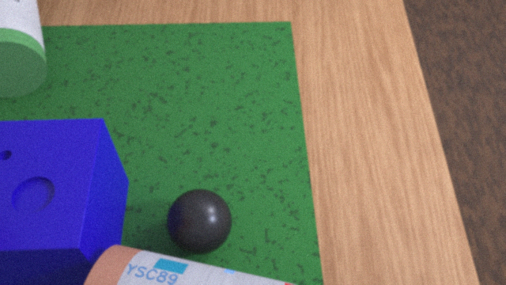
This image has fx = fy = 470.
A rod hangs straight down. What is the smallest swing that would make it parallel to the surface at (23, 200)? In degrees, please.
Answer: 90
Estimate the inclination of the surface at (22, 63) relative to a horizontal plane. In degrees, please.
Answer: 90
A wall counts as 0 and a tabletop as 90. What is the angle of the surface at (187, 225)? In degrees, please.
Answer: 55
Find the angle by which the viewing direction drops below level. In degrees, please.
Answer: 55
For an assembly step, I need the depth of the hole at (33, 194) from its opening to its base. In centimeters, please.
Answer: 0.3
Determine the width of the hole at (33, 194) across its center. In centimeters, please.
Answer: 2.1
